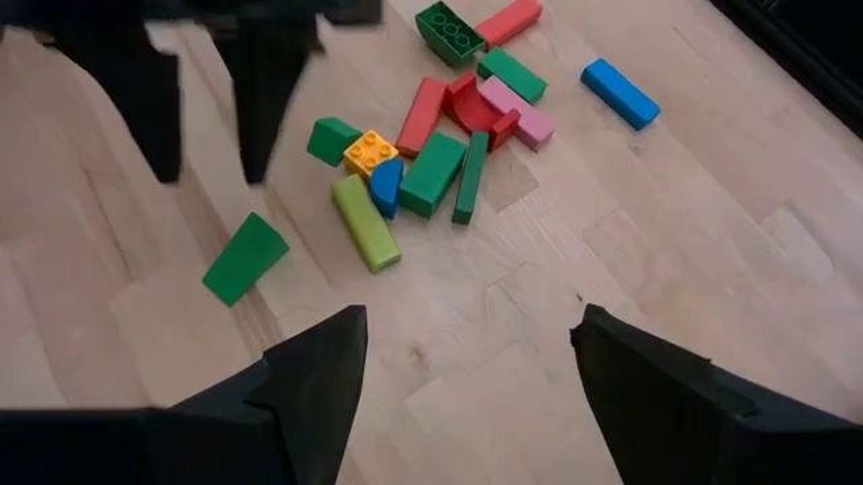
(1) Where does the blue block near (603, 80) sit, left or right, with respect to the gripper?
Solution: I'm going with right.
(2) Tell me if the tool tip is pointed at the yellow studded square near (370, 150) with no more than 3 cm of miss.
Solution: No.
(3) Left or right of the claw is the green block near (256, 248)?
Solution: Looks like left.
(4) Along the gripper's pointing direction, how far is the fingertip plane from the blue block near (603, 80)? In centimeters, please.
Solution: Looks like 33.0 cm.
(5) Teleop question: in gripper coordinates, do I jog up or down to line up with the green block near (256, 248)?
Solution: You'd move down.
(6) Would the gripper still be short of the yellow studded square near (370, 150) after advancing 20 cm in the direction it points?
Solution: Yes.
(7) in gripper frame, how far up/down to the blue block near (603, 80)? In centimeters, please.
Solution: Move the gripper 5.8 cm up.
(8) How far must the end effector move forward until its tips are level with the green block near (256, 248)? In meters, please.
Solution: Roughly 0.201 m ahead of the tips.
